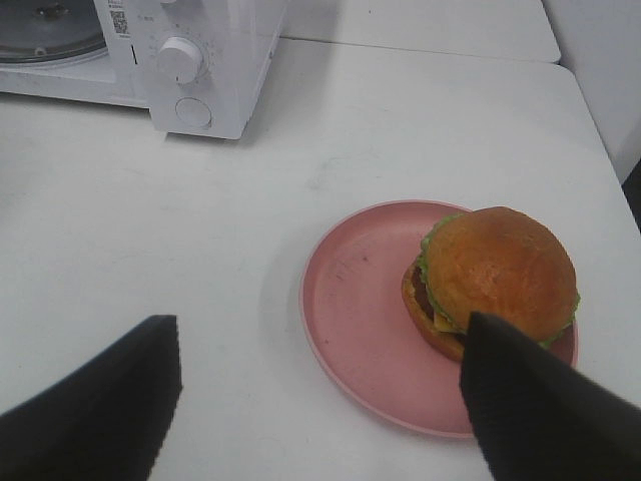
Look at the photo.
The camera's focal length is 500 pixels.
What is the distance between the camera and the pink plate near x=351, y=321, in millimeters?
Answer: 397 millimeters.
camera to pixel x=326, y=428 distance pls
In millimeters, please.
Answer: 344 millimeters.
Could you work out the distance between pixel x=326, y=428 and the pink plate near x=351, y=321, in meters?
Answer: 0.084 meters.
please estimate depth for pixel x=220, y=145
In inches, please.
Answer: 21.3 inches.
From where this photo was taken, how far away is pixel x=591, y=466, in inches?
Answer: 2.8 inches.
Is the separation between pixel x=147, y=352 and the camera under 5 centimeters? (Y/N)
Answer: N.
